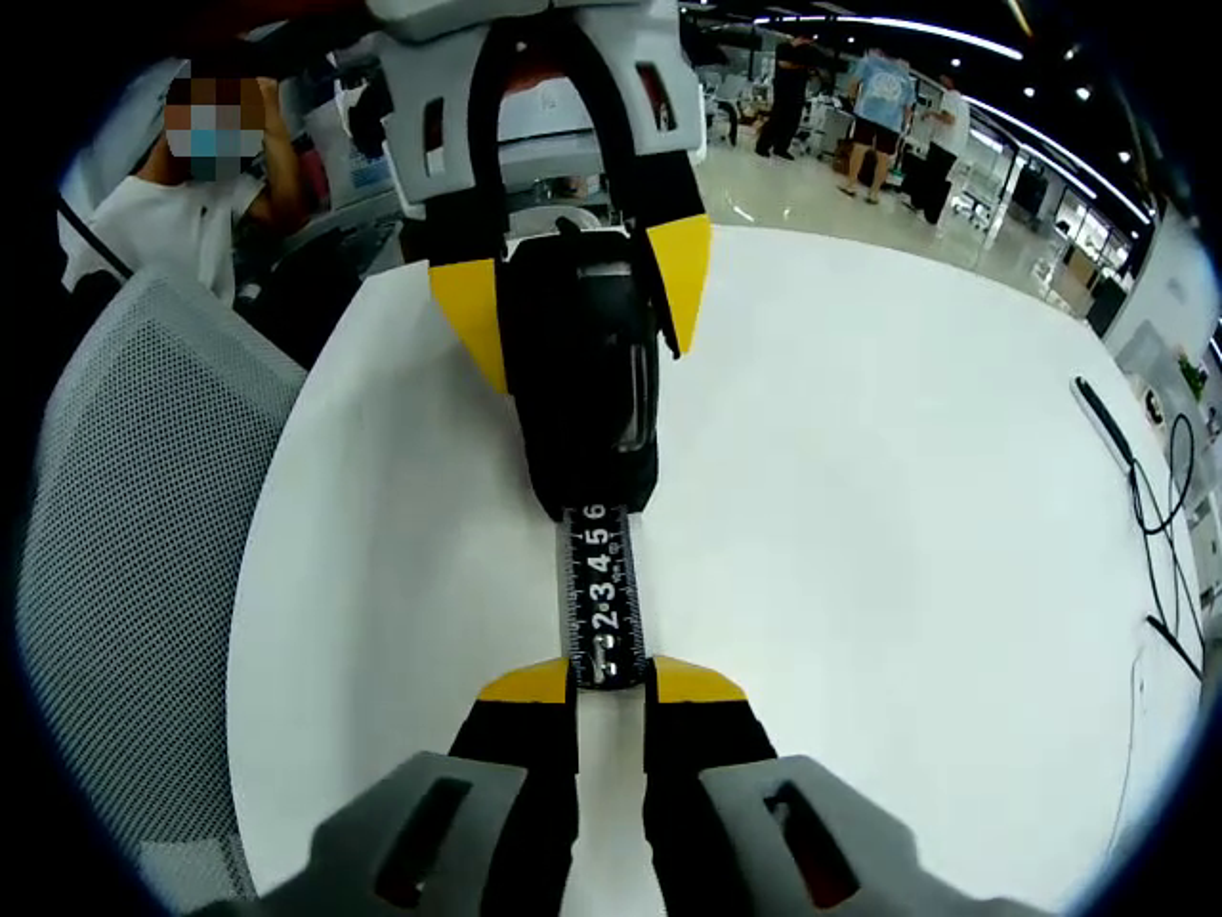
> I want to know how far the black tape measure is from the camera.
About 130 millimetres.
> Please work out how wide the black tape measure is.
I'd estimate 22 millimetres.
